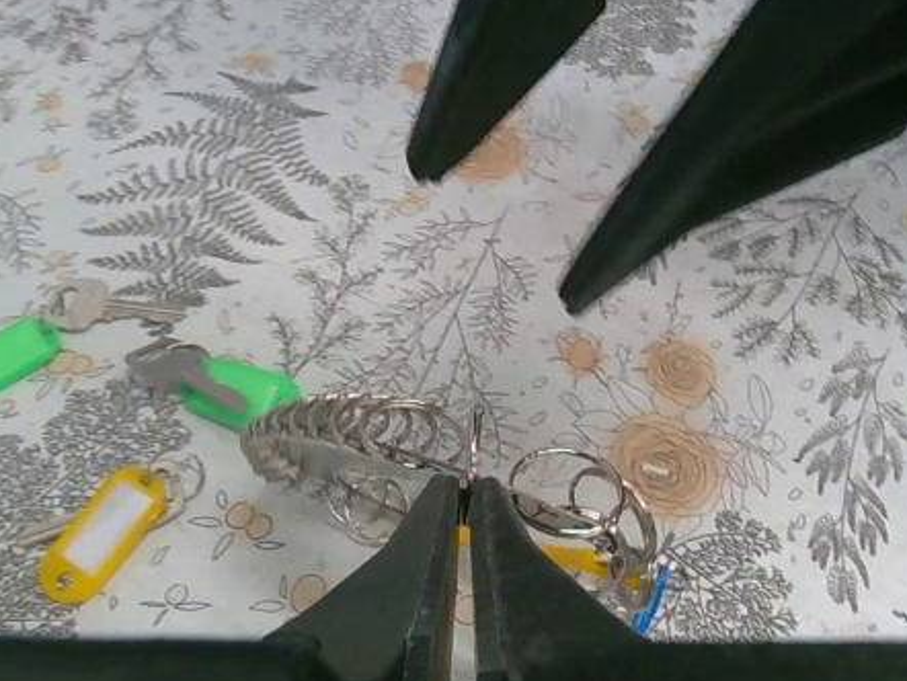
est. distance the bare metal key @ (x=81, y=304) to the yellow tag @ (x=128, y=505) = 3.6 inches
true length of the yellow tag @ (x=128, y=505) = 1.9 inches
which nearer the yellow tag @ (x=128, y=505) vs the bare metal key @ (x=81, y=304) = the yellow tag
